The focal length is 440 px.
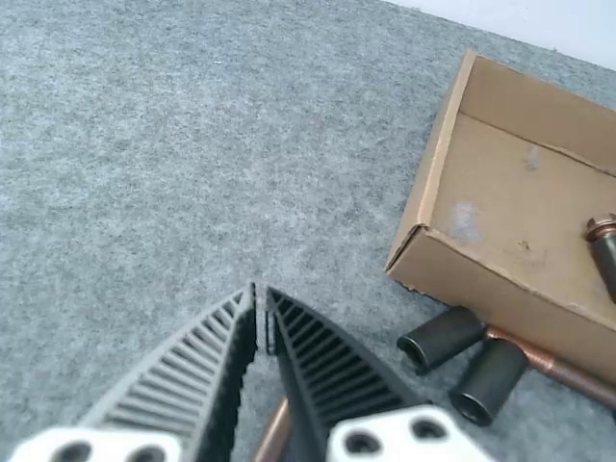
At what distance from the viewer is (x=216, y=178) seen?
25.0cm

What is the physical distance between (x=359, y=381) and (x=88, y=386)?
132mm

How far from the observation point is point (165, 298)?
7.99 inches

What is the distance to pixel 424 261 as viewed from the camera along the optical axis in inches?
7.62

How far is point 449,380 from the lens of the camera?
0.196 m

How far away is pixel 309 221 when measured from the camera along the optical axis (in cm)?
24.6

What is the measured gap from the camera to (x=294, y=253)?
0.231 meters

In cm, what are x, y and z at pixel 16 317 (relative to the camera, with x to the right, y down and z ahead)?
(-12.1, 3.7, 18.6)

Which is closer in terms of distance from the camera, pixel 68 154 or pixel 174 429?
pixel 174 429

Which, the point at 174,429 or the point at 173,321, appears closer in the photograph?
the point at 174,429

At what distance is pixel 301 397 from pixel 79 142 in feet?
0.705

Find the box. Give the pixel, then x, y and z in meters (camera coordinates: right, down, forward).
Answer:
(521, 192), at (0.146, -0.024, 0.292)

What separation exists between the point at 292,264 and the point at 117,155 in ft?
0.382

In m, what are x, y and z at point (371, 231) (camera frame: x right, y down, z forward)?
(0.040, 0.001, 0.250)

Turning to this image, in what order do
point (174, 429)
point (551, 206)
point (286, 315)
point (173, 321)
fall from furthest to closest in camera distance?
point (551, 206) > point (173, 321) > point (286, 315) > point (174, 429)

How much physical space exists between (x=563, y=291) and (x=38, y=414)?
0.261 meters

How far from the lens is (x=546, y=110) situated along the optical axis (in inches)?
12.08

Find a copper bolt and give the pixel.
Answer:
[274,433]

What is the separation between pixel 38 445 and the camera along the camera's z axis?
0.070 metres
